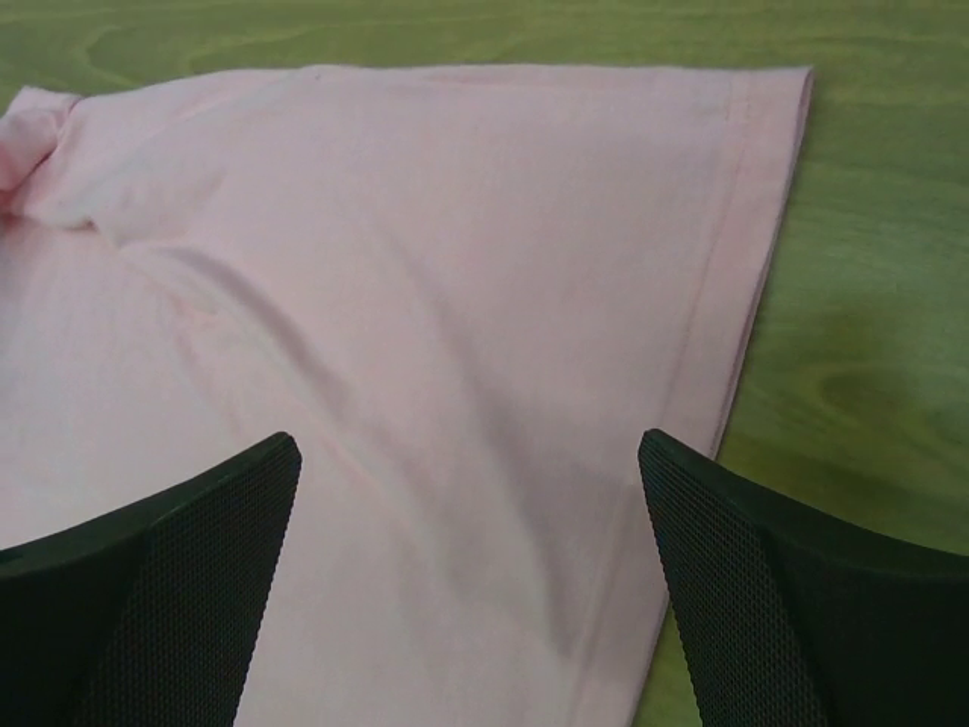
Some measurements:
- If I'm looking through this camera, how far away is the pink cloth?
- Roughly 0.231m
